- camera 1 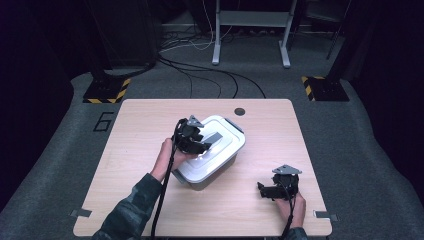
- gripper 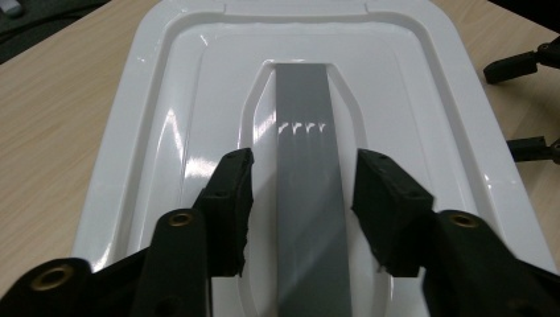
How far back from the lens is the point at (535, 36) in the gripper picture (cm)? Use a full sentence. The point at (535, 36) in the gripper picture is at a depth of 34.0 centimetres.
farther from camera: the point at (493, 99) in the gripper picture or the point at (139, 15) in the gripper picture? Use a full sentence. From the camera's viewpoint, the farther of the point at (493, 99) in the gripper picture and the point at (139, 15) in the gripper picture is the point at (139, 15) in the gripper picture.
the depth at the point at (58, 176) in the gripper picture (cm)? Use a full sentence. Along the camera's viewing axis, the point at (58, 176) in the gripper picture is 25.5 centimetres out.
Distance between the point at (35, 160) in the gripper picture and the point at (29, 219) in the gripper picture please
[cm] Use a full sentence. The point at (29, 219) in the gripper picture lies at a distance from the point at (35, 160) in the gripper picture of about 5.7 centimetres.
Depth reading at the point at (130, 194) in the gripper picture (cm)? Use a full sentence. From where the picture was taken, the point at (130, 194) in the gripper picture is about 11.6 centimetres away.
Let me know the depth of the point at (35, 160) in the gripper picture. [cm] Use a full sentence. Looking through the camera, the point at (35, 160) in the gripper picture is about 26.2 centimetres away.
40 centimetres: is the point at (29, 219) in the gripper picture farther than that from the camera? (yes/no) No
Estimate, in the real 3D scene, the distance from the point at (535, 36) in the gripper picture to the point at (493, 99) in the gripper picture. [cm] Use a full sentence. In the real scene, the point at (535, 36) in the gripper picture and the point at (493, 99) in the gripper picture are separated by 12.6 centimetres, point to point.
